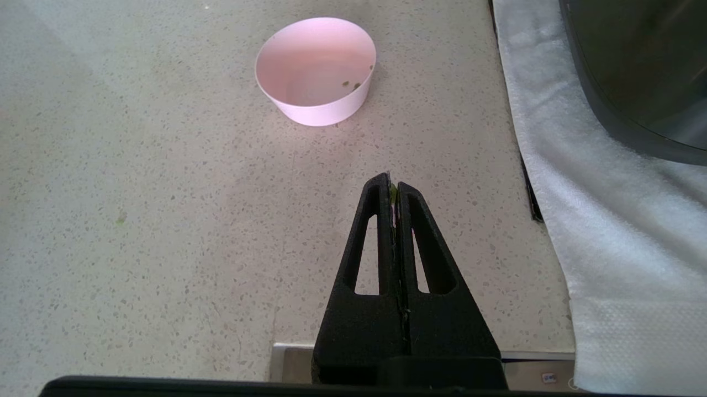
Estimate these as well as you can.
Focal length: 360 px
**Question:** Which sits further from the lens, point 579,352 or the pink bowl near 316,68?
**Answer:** The pink bowl near 316,68.

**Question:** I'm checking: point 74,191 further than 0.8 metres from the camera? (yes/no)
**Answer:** No.

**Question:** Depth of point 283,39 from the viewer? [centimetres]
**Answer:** Approx. 39.4 centimetres.

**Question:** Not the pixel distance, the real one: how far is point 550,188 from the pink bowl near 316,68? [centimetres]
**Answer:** Approx. 27.1 centimetres.

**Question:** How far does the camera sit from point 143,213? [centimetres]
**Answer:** Approx. 34.5 centimetres.

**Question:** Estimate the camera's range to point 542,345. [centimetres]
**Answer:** Approx. 25.7 centimetres.

